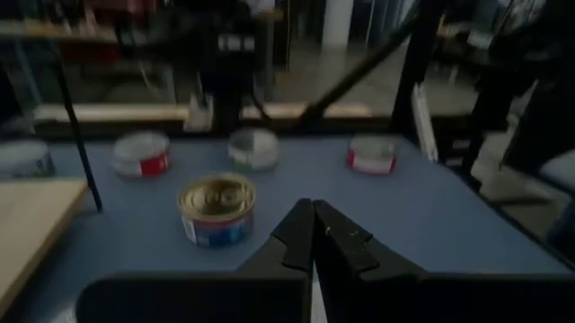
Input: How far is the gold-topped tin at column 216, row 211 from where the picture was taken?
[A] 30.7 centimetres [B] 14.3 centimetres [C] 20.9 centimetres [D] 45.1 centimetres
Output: A
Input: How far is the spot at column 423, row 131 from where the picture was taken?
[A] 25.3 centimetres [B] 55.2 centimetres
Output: B
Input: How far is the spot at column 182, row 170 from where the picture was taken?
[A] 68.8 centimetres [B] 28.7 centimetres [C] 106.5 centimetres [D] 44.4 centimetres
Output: D
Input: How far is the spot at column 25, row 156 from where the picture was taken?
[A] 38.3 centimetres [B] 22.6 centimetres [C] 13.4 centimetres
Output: A
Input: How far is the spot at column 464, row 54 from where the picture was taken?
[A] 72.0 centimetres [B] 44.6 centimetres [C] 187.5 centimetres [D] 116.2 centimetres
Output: A
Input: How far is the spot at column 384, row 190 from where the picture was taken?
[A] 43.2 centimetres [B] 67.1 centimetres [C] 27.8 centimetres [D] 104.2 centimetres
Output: A
